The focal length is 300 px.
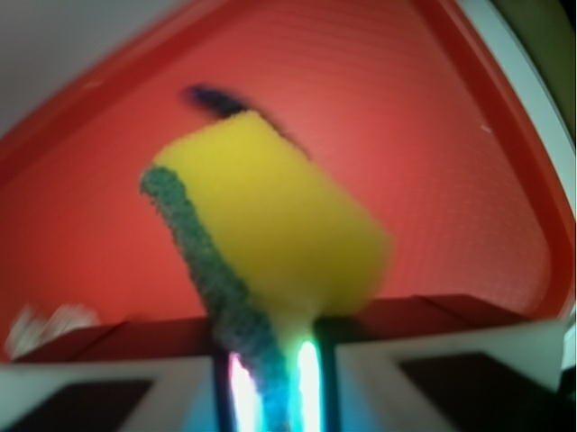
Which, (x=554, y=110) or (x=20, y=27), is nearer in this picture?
(x=20, y=27)

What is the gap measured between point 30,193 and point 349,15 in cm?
24.5

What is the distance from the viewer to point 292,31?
184 millimetres

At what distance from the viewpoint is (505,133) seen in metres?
0.180

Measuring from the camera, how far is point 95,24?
16.3cm

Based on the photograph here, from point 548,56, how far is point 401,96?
4.29 inches

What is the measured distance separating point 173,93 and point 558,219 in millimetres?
267

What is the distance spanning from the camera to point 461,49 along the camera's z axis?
173 millimetres

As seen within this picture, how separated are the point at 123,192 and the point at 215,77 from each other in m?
0.095

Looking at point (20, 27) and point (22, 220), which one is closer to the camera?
point (20, 27)

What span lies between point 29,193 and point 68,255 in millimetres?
51

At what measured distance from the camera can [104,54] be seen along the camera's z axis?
17.5 cm

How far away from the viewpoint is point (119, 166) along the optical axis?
19.3 cm

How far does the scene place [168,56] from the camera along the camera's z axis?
18.2cm

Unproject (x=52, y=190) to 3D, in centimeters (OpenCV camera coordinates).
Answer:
(-15.1, -2.1, 19.4)

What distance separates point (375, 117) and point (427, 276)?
11.1 cm

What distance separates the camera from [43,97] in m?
0.177

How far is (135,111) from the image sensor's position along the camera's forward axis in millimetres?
189

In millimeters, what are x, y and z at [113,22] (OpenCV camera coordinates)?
(-95, -118, 165)

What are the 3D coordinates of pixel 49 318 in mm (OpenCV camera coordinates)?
(-161, 70, 201)
